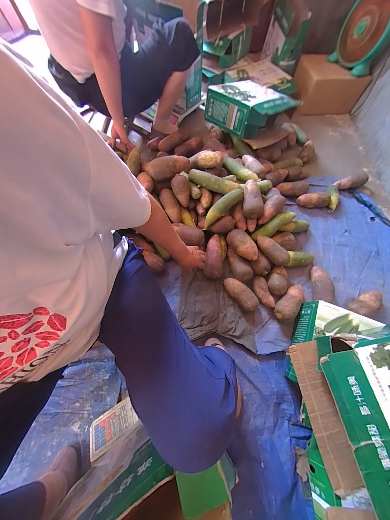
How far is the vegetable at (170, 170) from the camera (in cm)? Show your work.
Edges: (146, 171), (189, 162)
Real span ≈ 18.0 cm
Apparent span = √((189 − 146)² + (171 − 162)²) = 44 px
Focal length ≈ 180 px
Distance = focal length × real span / apparent span = 180 × 18.0 / 44 = 73.6 cm
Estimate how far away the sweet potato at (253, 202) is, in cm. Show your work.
Edges: (253, 180), (251, 219)
Real span ≈ 16.1 cm
Apparent span = √((253 − 251)² + (219 − 180)²) = 39 px
Distance = focal length × real span / apparent span = 180 × 16.1 / 39 = 74.3 cm
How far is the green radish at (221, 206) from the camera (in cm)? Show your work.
Edges: (204, 226), (243, 190)
Real span ≈ 21.4 cm
Apparent span = √((243 − 204)² + (226 − 190)²) = 53 px
Distance = focal length × real span / apparent span = 180 × 21.4 / 53 = 72.7 cm
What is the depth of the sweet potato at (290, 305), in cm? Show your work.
Edges: (300, 284), (280, 321)
Real span ≈ 16.0 cm
Apparent span = √((300 − 280)² + (321 − 284)²) = 42 px
Distance = focal length × real span / apparent span = 180 × 16.0 / 42 = 68.6 cm
